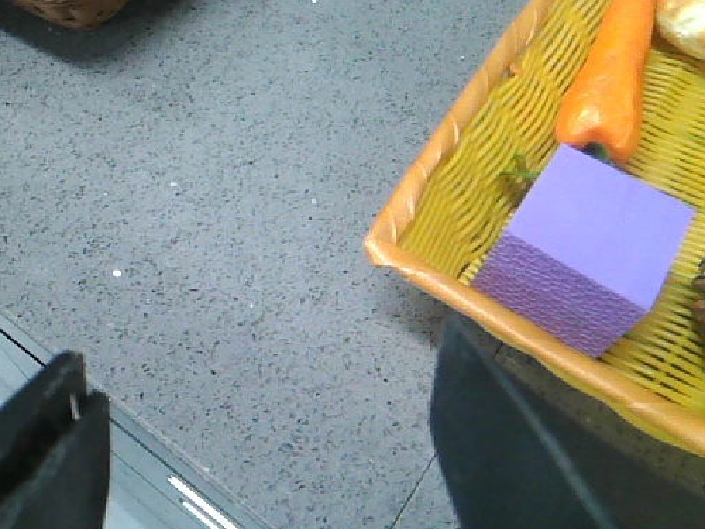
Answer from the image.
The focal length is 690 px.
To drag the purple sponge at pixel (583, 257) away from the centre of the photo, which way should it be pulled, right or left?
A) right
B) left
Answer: A
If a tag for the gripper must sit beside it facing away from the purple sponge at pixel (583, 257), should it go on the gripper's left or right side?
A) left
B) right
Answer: A
